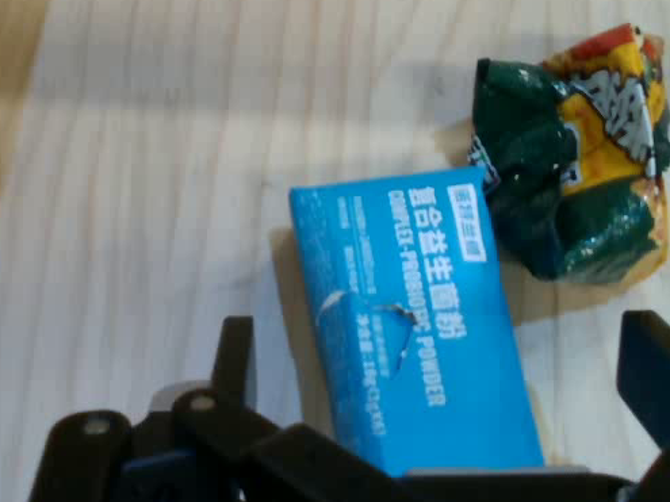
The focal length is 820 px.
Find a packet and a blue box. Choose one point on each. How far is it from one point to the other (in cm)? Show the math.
Packet: at (581, 171), depth ≈ 22.3 cm
Blue box: at (418, 305), depth ≈ 20.9 cm
Difference in the image plane ≈ 5.8 cm
Depth difference = 22.3 - 20.9 = 1.4 cm
Total distance = √(difference in the image plane² + depth difference²) = √(5.8² + 1.4²) = 6.0 cm
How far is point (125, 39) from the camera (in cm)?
29.8
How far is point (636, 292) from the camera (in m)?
0.248
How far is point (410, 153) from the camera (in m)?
0.272
